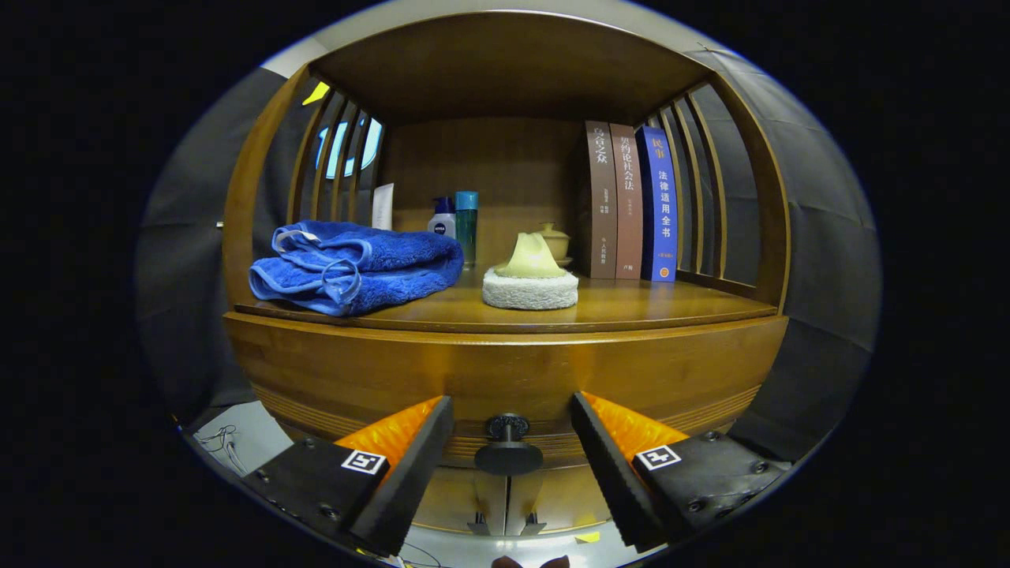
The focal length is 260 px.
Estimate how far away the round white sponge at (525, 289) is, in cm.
18.5
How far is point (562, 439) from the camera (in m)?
0.135
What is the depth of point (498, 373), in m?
0.128
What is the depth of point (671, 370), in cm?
13.0
